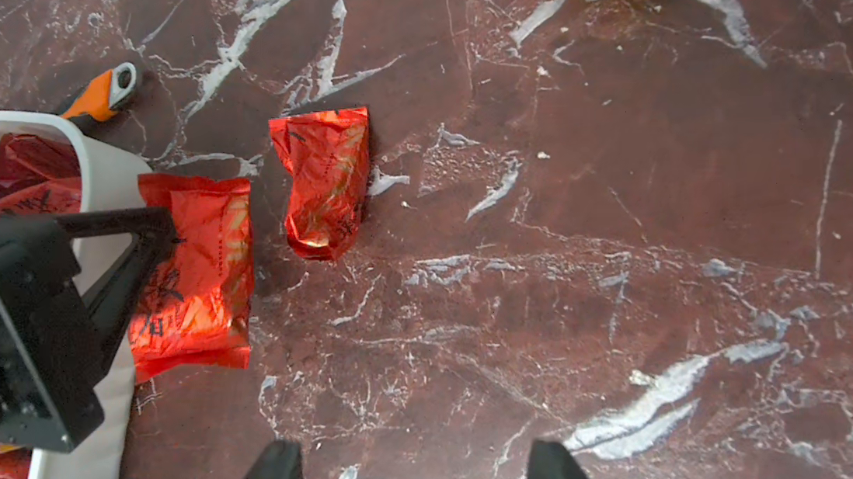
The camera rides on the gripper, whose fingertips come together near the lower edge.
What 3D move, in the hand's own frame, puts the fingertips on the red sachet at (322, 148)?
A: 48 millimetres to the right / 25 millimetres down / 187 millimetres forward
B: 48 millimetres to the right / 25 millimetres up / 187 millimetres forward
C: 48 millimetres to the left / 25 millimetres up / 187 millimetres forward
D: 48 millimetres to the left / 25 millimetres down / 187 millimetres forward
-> D
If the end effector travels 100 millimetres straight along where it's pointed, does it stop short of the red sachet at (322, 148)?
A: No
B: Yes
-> B
